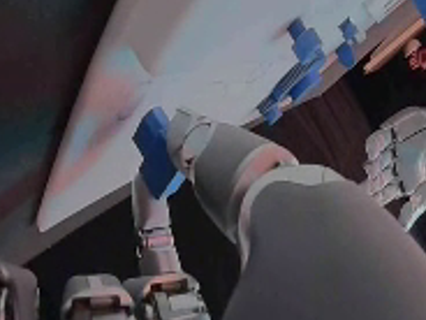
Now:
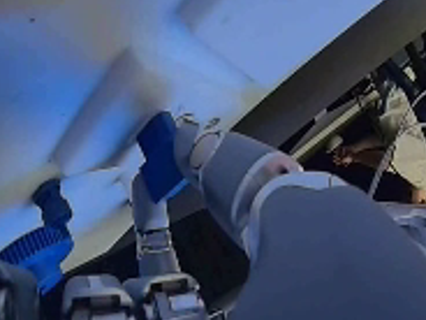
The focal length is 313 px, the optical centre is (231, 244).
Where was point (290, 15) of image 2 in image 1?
out of view
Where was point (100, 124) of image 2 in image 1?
out of view
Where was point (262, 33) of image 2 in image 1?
out of view
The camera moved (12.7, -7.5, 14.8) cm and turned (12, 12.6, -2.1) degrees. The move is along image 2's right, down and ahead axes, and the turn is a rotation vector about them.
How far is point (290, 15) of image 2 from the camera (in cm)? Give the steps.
Same point in image 1: out of view, so can't triangulate
Depth ≈ 12.2 cm
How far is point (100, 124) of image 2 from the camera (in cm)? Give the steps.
Same point in image 1: out of view, so can't triangulate
Depth ≈ 10.4 cm
